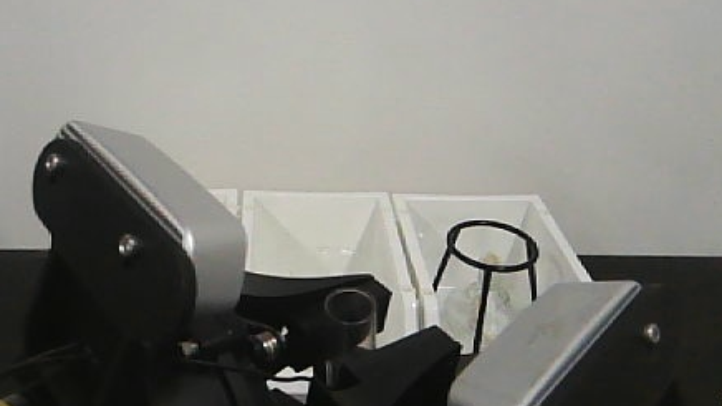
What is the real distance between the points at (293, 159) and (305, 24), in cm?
15.6
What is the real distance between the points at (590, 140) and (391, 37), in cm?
25.7
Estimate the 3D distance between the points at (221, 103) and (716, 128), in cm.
53.9
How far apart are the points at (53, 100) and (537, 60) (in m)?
0.52
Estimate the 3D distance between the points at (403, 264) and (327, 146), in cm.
20.2
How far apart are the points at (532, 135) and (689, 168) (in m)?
0.18
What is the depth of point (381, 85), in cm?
87.2
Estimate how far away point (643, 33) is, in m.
0.85
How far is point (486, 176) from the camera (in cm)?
91.6
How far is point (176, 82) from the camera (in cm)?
87.8
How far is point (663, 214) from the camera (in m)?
0.94
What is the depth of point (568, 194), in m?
0.93
